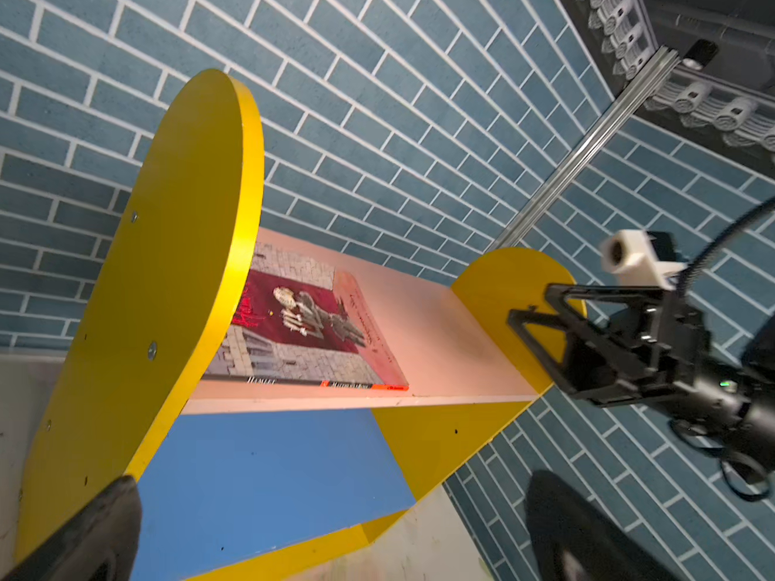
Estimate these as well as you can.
| the book L/R | left |
| fingertip plane to the book (inches) | 7 |
